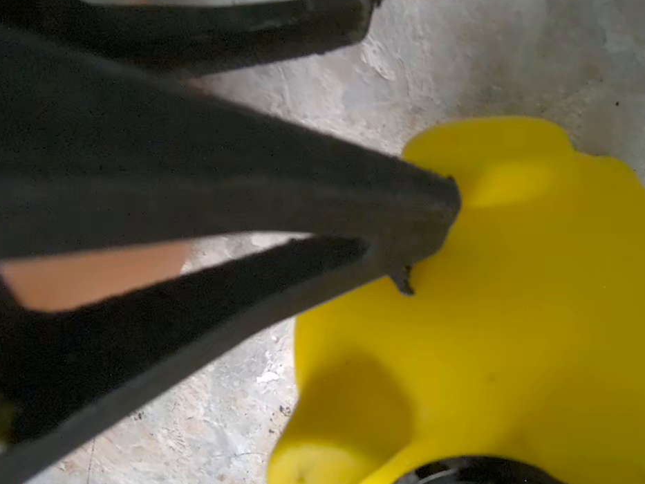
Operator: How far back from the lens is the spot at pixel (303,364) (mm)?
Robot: 106 mm.
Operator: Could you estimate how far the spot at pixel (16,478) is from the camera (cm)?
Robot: Maybe 7.6 cm.
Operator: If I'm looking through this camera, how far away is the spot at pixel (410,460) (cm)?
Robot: About 8.8 cm from the camera.
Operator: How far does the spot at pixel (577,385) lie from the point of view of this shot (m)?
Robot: The camera is 0.078 m from the spot at pixel (577,385).
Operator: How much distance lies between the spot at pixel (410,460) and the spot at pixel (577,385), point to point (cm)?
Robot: approx 3.5 cm
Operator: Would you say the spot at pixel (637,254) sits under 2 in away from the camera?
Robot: Nope
